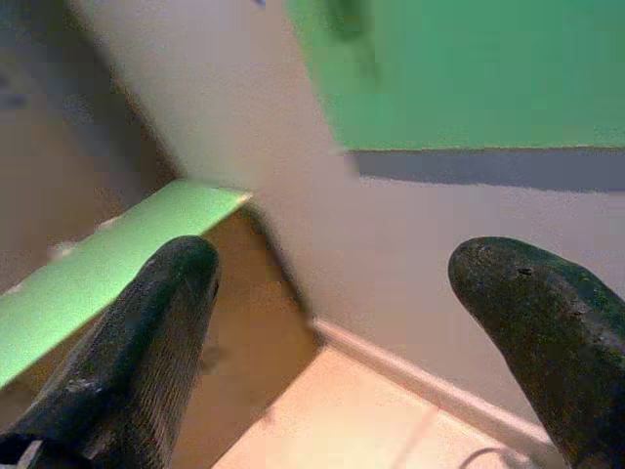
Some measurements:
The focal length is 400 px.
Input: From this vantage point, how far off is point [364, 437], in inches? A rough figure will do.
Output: 32 inches
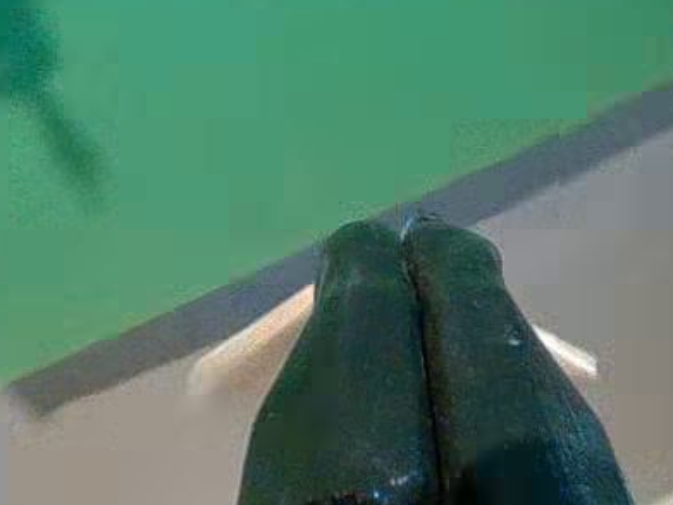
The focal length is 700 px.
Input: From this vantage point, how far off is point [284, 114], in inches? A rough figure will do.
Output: 11 inches
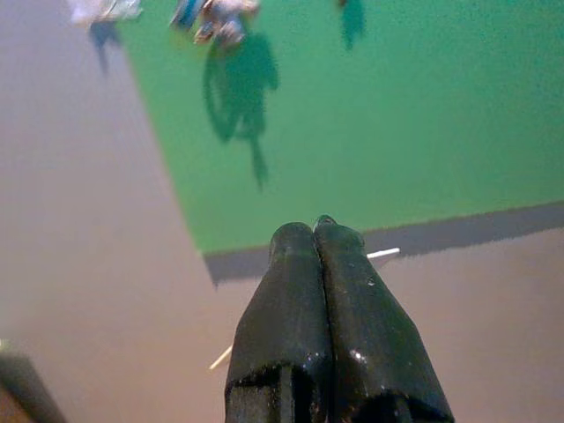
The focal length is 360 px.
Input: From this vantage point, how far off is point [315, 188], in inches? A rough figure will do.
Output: 15 inches
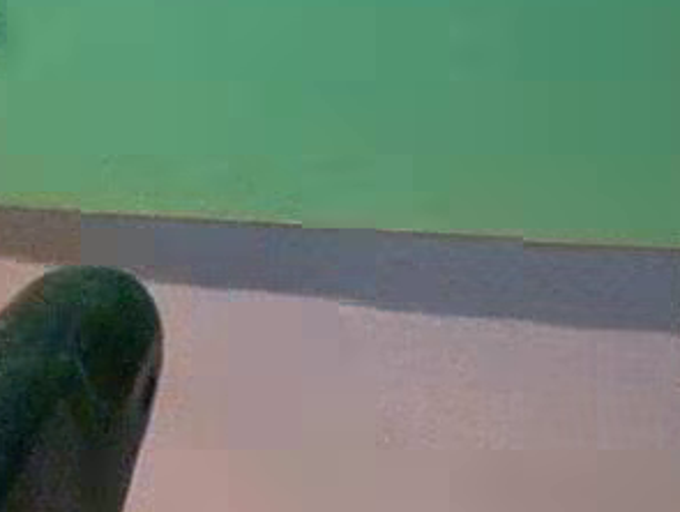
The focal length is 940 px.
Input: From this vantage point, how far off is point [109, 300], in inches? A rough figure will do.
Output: 4 inches
